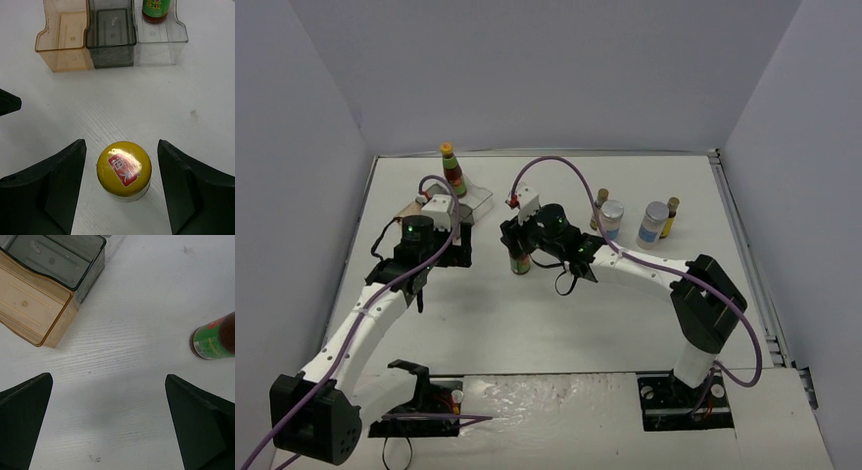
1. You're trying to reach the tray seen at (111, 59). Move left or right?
left
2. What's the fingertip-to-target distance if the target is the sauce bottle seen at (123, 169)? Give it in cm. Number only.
3.7
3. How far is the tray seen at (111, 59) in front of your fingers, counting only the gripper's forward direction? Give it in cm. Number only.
20.7
